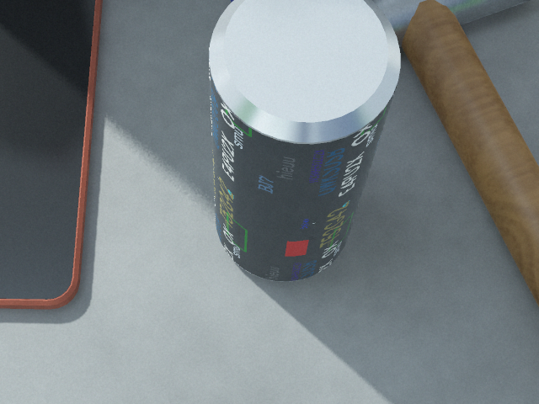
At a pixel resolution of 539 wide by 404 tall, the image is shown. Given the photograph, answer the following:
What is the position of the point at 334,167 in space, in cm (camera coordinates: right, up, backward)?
(1.9, 1.0, -29.0)

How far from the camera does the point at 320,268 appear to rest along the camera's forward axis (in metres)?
0.384

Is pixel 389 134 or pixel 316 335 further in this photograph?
pixel 389 134

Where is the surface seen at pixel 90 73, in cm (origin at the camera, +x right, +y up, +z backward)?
(-7.3, 5.2, -41.3)

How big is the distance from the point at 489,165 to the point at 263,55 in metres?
0.144

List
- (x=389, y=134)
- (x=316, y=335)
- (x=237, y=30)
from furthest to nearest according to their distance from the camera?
1. (x=389, y=134)
2. (x=316, y=335)
3. (x=237, y=30)

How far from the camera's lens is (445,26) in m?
0.406

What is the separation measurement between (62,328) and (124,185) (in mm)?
62

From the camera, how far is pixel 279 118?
0.880ft

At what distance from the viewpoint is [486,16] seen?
0.439m

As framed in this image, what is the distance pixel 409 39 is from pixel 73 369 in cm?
18.5

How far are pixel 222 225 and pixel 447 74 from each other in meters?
0.110

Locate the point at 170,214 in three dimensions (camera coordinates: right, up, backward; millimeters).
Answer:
(-39, -5, -400)

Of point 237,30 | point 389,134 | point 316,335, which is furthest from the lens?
point 389,134

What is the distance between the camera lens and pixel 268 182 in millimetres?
300

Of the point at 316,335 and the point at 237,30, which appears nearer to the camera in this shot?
the point at 237,30

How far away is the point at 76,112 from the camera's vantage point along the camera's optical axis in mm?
406

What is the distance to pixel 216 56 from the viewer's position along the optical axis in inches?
10.88

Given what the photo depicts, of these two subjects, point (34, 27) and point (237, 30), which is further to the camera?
point (34, 27)

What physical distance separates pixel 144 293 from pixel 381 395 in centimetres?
9.7

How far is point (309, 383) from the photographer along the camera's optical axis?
37.7cm

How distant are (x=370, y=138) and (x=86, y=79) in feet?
0.541

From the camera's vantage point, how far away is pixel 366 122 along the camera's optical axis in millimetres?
273
